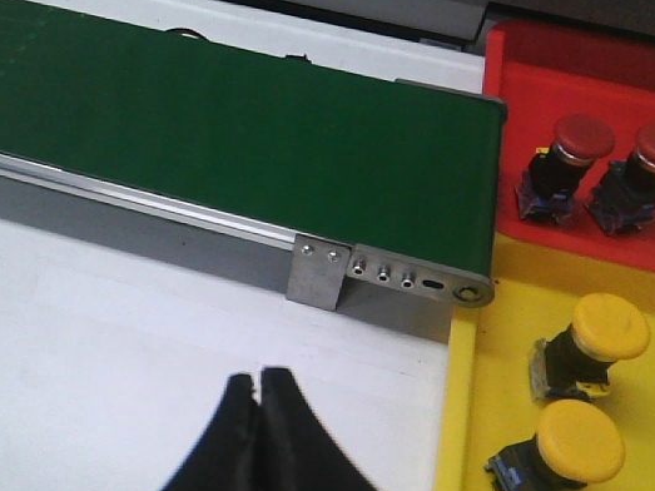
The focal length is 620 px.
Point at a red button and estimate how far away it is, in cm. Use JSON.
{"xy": [585, 137], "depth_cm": 39.3}
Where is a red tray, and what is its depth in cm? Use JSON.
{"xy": [551, 72], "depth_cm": 55.3}
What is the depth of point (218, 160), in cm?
38.2
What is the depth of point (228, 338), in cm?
38.9
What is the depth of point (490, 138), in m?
0.40
